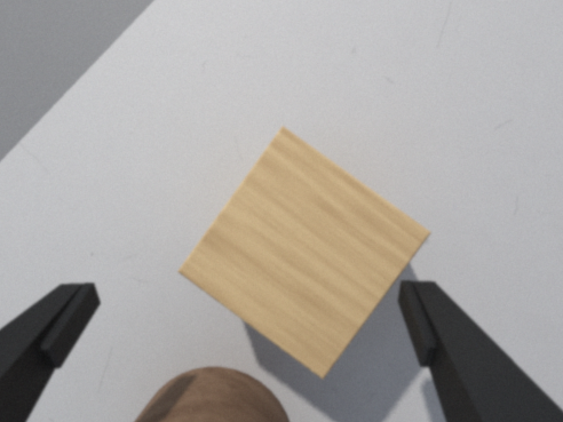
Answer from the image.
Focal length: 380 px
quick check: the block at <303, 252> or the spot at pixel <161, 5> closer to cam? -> The block at <303, 252>
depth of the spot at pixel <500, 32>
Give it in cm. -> 11.4 centimetres
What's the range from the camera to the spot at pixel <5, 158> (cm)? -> 12.4 centimetres
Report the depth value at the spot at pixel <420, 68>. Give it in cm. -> 11.6 centimetres
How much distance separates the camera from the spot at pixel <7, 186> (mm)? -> 124 millimetres
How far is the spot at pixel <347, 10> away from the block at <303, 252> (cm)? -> 8.0 centimetres
